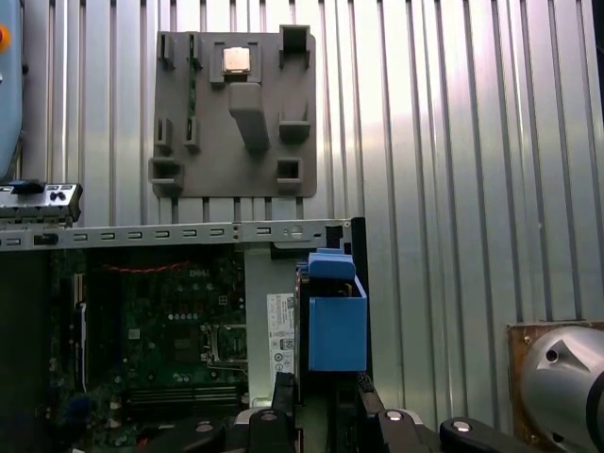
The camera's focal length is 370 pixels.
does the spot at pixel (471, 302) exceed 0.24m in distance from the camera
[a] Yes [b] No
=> a
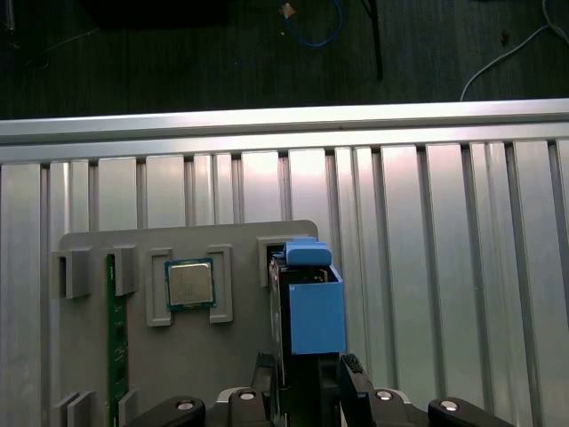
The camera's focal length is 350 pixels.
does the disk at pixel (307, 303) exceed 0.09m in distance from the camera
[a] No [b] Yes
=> b
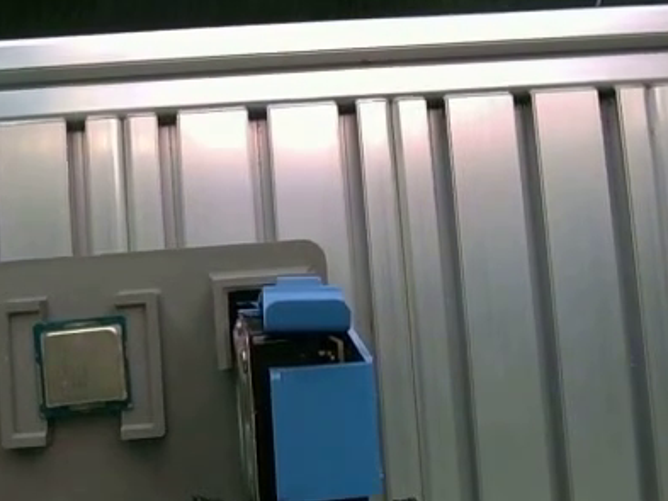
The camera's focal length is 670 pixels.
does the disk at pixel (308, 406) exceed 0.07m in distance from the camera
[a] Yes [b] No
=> a
